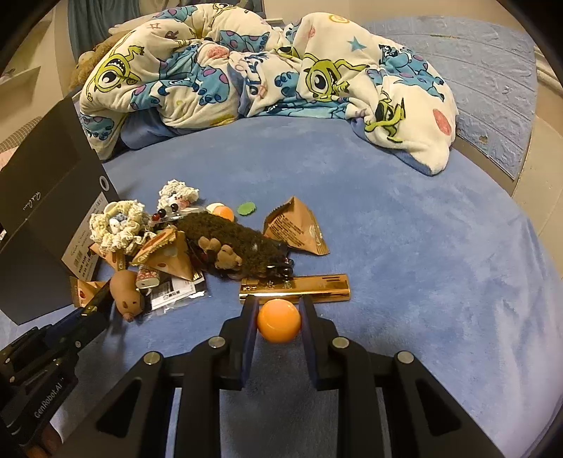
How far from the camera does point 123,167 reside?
48.1 cm

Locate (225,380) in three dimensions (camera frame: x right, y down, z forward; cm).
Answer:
(-1.8, 4.8, 6.3)

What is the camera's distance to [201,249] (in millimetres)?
159

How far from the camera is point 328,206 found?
8.72 inches

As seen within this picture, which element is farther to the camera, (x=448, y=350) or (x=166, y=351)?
(x=166, y=351)

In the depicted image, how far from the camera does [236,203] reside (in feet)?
0.815

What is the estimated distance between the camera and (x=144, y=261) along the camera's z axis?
0.148 m

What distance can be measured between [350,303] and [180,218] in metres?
0.176

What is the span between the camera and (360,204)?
215 millimetres

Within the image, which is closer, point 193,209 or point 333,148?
point 193,209

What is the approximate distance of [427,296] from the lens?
135 mm

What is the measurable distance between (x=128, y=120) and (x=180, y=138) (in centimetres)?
24.6

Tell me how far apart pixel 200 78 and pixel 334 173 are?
1.750ft

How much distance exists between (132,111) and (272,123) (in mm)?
490

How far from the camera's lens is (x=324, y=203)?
224mm

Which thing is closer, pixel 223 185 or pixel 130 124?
pixel 223 185

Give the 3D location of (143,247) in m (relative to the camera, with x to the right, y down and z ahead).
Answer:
(-0.113, 0.003, 0.157)

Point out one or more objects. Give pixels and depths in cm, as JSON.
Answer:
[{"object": "dark brown plush", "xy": [232, 236], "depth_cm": 15.3}, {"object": "gold bar", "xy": [299, 286], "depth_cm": 15.0}, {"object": "crumpled cartoon blanket", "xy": [264, 70], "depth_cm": 48.4}, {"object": "orange ball", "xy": [279, 320], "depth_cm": 10.4}]
